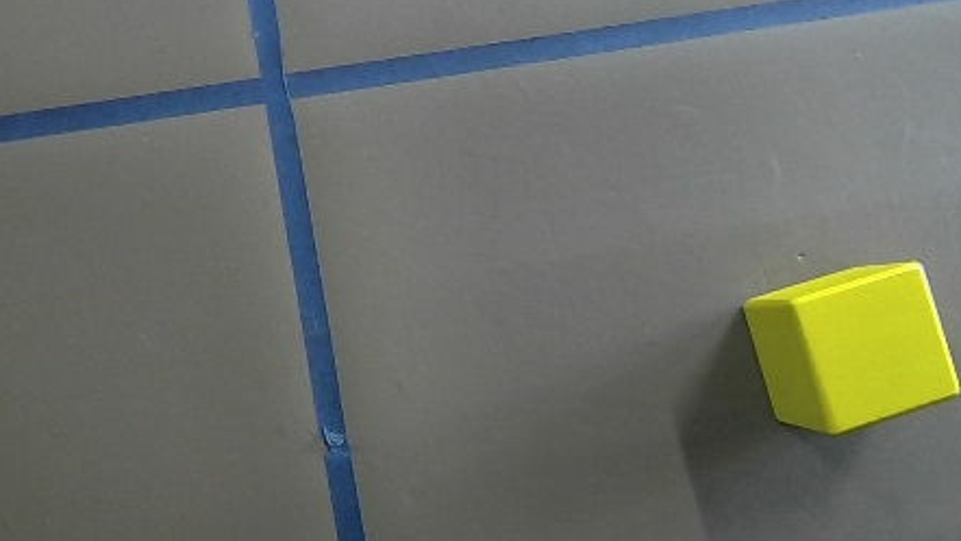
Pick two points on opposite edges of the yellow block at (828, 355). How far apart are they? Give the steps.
True size ≈ 6.7 cm
Edge pixels: (761, 377), (940, 321)
Size in the image = sqrt((940 - 761)^2 + (377 - 321)^2) = 188 px
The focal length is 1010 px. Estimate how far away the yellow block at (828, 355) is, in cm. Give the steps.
Distance = focal length * true size / size in the image = 1010 * 6.7 / 188 = 36.0 cm
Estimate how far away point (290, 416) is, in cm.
37.3
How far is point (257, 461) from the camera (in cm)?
37.0
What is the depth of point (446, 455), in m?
0.378
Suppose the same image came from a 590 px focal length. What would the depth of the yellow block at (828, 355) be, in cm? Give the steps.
Distance = focal length * true size / size in the image = 590 * 6.7 / 188 = 21.0 cm
